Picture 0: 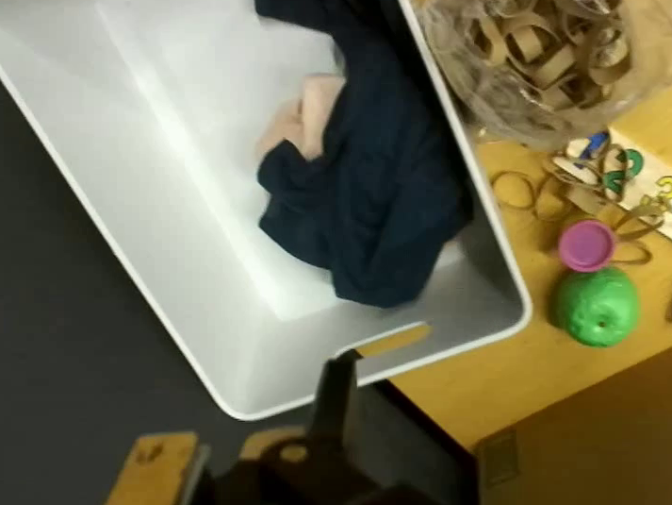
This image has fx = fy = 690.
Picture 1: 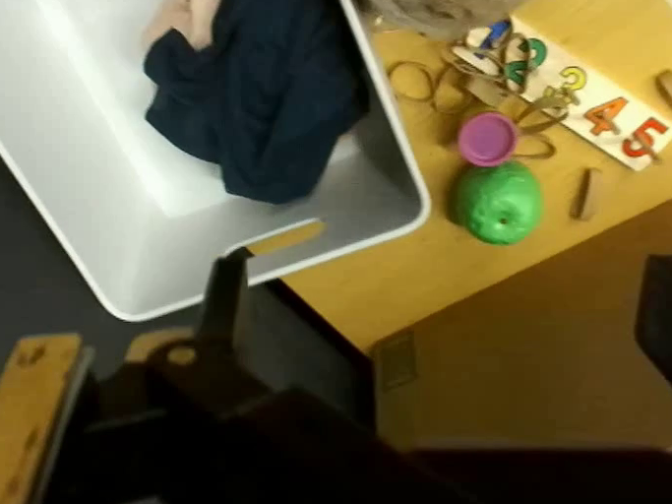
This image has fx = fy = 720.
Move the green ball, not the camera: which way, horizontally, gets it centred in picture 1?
Left.
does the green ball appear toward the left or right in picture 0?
Right.
